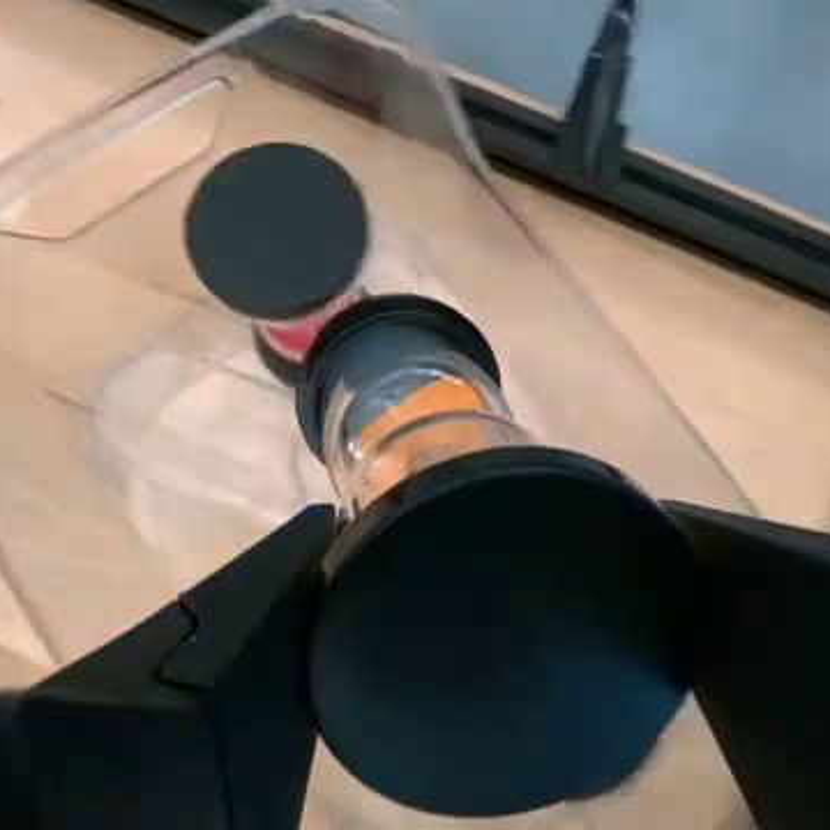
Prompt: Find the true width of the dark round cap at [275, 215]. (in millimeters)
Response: Approx. 46 mm.

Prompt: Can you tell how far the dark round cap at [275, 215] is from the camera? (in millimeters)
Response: Approx. 188 mm.

